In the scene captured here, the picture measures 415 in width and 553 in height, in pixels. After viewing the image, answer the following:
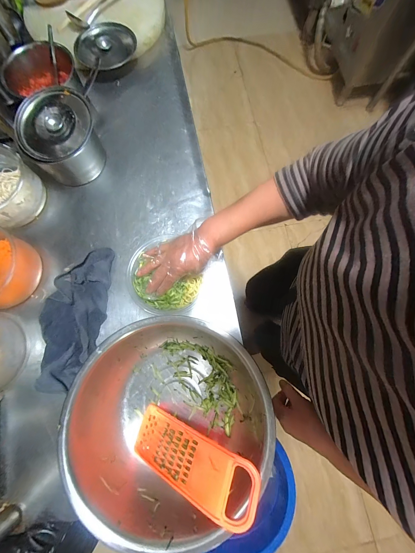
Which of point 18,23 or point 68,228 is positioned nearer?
point 68,228

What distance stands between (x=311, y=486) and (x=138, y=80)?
1.894 meters

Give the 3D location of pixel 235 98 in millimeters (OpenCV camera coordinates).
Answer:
(220, -1414, 1800)

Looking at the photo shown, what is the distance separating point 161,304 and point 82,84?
693 millimetres

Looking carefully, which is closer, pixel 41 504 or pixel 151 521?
pixel 151 521

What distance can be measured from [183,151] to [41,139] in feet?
1.070

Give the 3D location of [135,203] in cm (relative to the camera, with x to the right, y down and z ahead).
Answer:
(-18.2, -18.5, 57.4)

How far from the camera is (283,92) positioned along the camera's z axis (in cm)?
189.0

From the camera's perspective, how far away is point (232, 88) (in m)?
1.837

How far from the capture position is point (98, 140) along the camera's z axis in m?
0.597

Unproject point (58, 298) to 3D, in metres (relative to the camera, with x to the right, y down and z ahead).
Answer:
(-0.327, 0.049, 0.499)

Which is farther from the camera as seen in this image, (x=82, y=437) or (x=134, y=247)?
(x=134, y=247)

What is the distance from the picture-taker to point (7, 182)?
0.554 m

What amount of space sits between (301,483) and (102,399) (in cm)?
129.7

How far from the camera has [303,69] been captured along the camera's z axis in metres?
1.916

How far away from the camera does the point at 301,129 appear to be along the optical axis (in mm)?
1868

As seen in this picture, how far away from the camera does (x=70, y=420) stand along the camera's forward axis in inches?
14.30

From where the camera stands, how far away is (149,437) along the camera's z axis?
437 mm

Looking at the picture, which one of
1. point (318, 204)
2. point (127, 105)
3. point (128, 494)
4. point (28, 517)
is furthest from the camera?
point (127, 105)

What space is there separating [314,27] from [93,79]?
2188mm

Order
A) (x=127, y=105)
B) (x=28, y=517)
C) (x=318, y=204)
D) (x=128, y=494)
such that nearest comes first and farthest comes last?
1. (x=318, y=204)
2. (x=128, y=494)
3. (x=28, y=517)
4. (x=127, y=105)

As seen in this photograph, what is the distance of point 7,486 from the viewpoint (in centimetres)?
44.0

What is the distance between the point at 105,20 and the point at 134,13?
0.282ft
